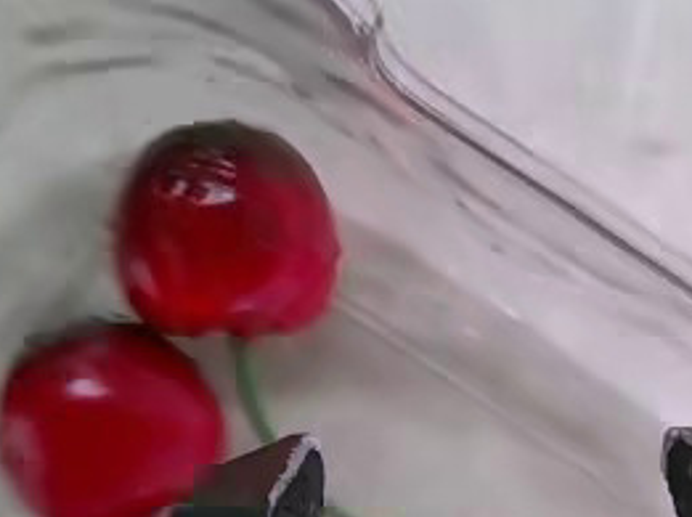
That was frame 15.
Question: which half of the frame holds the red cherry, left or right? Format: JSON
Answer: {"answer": "left"}

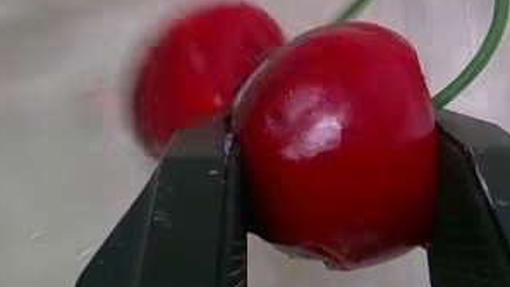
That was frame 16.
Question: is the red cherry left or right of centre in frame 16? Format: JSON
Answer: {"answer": "right"}

